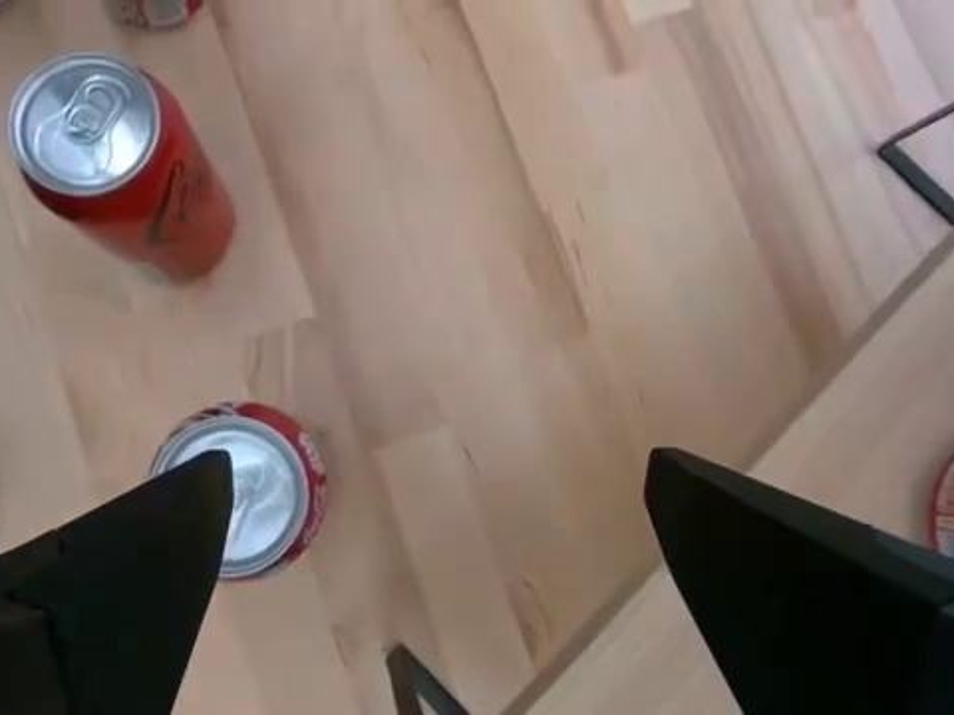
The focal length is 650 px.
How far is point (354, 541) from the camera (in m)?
0.34
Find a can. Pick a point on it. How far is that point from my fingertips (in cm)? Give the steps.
Where the fingertips would meet: at (448, 472), depth ≈ 10.9 cm
Can: at (106, 149), depth ≈ 23.1 cm
Ahead = object depth - fingertip depth = 23.1 - 10.9 = 12.2 cm
Right of the fingertips ≈ -11.1 cm
Down from the fingertips ≈ -9.5 cm
Straight-line distance = √(ahead² + right² + down²) = √(12.2² + (-11.1)² + (-9.5)²) = 19.0 cm
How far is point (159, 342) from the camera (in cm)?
34.5
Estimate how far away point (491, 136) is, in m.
0.37
